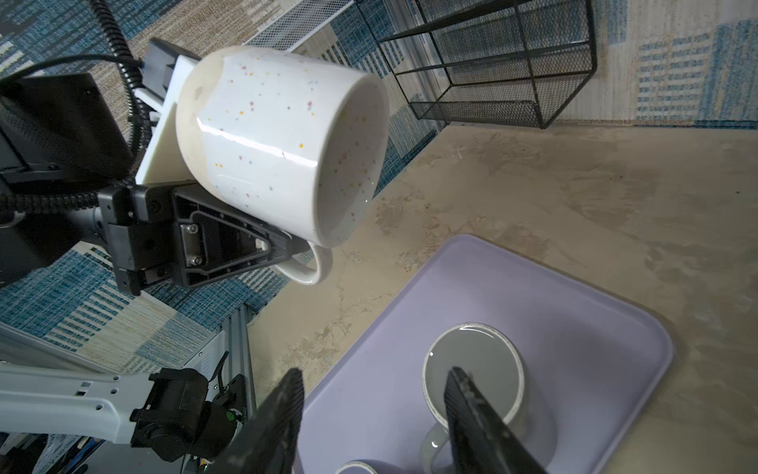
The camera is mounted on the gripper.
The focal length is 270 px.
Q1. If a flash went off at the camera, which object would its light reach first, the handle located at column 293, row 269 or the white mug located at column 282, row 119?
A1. The white mug

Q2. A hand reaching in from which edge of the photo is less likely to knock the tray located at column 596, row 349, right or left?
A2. Left

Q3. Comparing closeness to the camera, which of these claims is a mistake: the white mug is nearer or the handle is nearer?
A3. The handle is nearer

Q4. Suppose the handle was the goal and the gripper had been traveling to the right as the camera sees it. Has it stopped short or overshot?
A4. Overshot

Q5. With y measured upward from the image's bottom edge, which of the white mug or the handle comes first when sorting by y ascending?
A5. The handle

